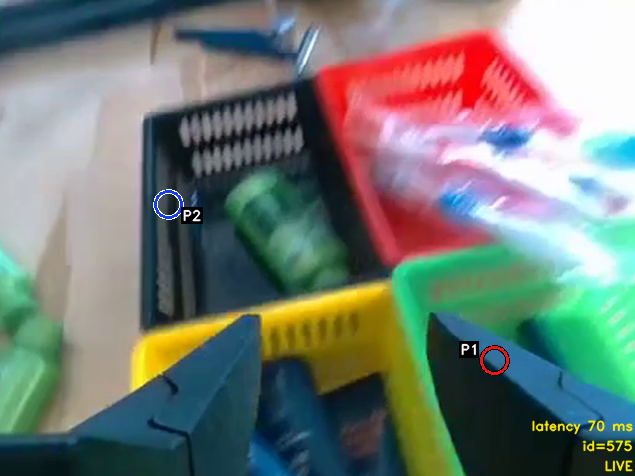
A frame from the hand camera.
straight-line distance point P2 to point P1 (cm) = 23
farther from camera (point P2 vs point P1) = point P2
